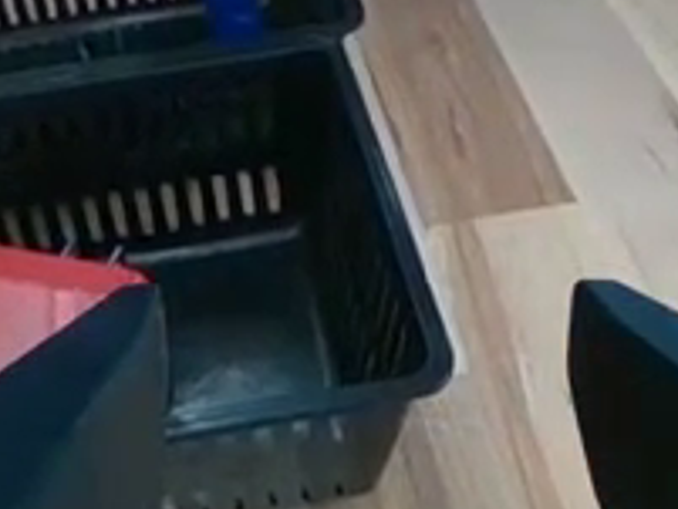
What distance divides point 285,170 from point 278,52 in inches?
1.39

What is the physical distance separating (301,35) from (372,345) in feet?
0.273

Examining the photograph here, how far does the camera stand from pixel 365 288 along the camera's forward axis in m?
0.241

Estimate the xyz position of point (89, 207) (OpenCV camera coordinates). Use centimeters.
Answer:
(-6.6, -1.3, 28.5)

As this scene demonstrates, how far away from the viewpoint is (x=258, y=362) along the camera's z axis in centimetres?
27.0

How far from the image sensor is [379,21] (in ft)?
1.199

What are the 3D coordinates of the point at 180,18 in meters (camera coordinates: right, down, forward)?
(-0.055, -0.081, 0.367)

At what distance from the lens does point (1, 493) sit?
6.5cm

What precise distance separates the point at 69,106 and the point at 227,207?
0.052 meters

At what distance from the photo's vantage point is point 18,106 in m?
0.262

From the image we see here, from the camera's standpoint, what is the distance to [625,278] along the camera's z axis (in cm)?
28.3

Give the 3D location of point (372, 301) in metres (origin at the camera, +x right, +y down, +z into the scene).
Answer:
(0.007, 0.009, 0.235)

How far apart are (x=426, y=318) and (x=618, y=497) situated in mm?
108

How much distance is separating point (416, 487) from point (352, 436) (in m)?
0.041

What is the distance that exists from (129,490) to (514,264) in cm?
20.9

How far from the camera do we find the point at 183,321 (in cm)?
28.0

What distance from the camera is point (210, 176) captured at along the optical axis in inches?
11.28

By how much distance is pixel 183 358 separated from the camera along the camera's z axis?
27.2cm
